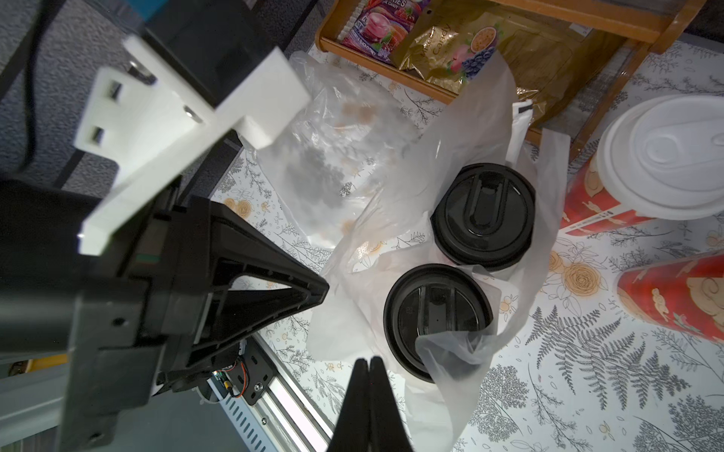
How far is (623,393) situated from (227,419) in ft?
1.873

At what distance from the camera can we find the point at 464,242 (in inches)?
8.44

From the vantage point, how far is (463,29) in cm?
37.9

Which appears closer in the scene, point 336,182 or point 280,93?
point 280,93

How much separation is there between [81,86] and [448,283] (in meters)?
0.558

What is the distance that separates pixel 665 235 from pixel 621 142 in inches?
8.70

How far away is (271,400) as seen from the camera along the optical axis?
0.420 meters

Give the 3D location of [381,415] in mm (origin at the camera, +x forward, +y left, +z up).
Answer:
(67, -4, -46)

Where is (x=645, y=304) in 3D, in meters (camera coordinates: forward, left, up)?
(0.257, -0.285, -0.073)

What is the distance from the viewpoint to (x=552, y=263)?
0.341 metres

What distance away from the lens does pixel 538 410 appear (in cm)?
31.6

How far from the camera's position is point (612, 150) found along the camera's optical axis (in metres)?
0.197

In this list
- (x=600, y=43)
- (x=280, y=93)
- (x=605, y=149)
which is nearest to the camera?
(x=280, y=93)

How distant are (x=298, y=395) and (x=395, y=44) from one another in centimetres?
57.5

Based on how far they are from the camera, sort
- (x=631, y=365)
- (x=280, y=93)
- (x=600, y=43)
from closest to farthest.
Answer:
(x=280, y=93) → (x=631, y=365) → (x=600, y=43)

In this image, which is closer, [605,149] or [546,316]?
[605,149]

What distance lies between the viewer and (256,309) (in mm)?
145

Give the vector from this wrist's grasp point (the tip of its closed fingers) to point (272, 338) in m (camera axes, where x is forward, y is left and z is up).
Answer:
(0.347, 0.164, -0.129)

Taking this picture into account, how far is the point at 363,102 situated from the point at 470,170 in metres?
0.312

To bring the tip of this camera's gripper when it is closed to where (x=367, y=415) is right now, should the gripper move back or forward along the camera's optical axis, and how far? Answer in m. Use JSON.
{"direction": "back", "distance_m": 0.028}

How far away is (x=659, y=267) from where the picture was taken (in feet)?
0.820

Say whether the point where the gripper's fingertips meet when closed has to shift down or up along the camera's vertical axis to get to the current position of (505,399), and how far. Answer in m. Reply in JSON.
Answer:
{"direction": "down", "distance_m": 0.156}

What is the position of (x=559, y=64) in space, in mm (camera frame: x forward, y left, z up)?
(328, -252, 198)

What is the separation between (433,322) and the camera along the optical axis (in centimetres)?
20.0

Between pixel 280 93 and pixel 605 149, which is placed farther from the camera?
pixel 605 149

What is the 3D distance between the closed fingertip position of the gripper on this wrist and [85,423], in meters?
0.109

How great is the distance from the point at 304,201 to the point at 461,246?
32.8cm
